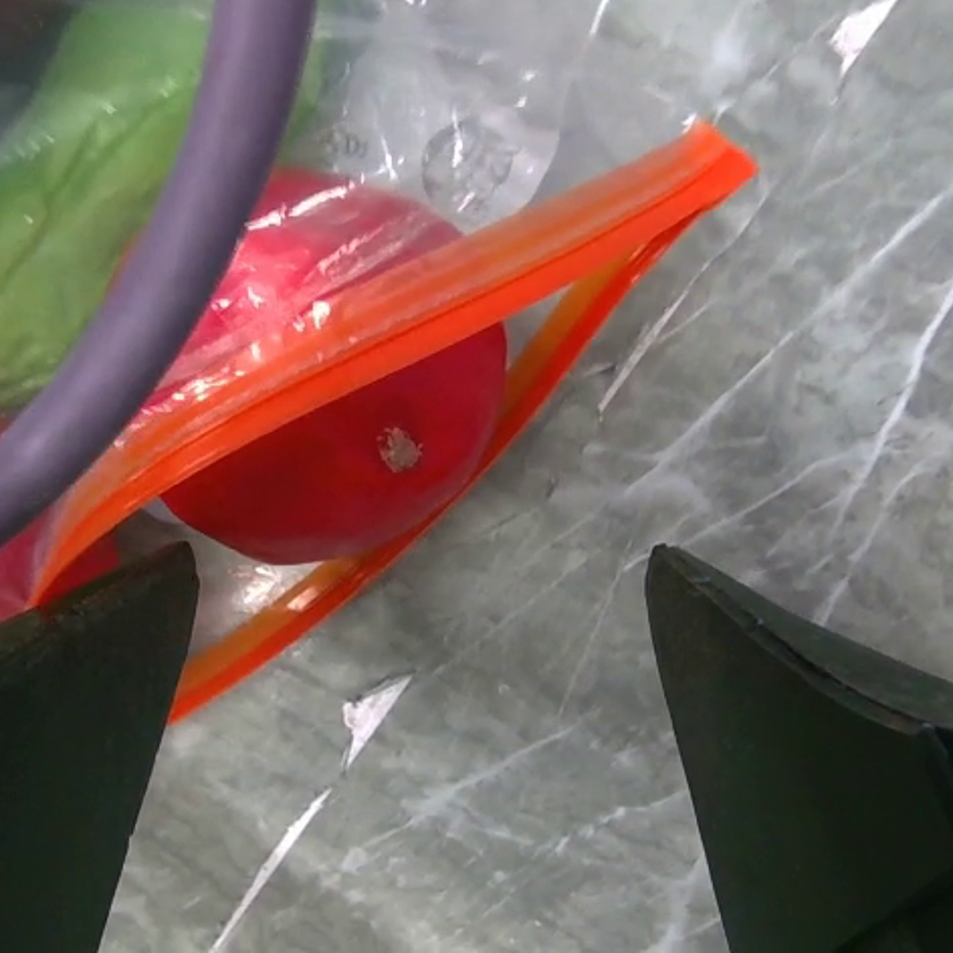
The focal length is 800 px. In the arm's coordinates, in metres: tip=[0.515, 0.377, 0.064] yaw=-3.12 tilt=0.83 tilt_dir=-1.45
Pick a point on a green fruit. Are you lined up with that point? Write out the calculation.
Green fruit: pixel (37, 257)
Spot straight below the gripper: (446, 530)
Offset right in the picture ≈ -0.081 m
Offset up in the picture ≈ 0.061 m
Picture right, in the arm's axes = (cos(yaw), sin(yaw)) = (cos(-3.12), sin(-3.12)) = (-1.000, -0.022)
Picture up, in the arm's axes = (-sin(yaw), cos(yaw)) = (0.022, -1.000)
Move = offset right × picture right + offset up × picture up = -0.081 × (-1.000, -0.022) + 0.061 × (0.022, -1.000) = (0.082, -0.059) m
Target = tip + move = (0.515, 0.377) + (0.082, -0.059) = (0.597, 0.318) m
Length of the move = √(0.082² + (-0.059)²) = 0.101 m
Lined up (within 0.02 m)? 0.101 ≥ 0.02, so no
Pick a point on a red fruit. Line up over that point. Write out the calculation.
Red fruit: pixel (332, 459)
Spot straight below the gripper: (446, 530)
Offset right in the picture ≈ -0.012 m
Offset up in the picture ≈ 0.020 m
Picture right, in the arm's axes = (cos(yaw), sin(yaw)) = (cos(-3.12), sin(-3.12)) = (-1.000, -0.022)
Picture up, in the arm's axes = (-sin(yaw), cos(yaw)) = (0.022, -1.000)
Move = offset right × picture right + offset up × picture up = -0.012 × (-1.000, -0.022) + 0.020 × (0.022, -1.000) = (0.012, -0.020) m
Target = tip + move = (0.515, 0.377) + (0.012, -0.020) = (0.527, 0.357) m
Length of the move = √(0.012² + (-0.020)²) = 0.023 m
Lined up already (within 0.02 m)? 0.023 ≥ 0.02, so no
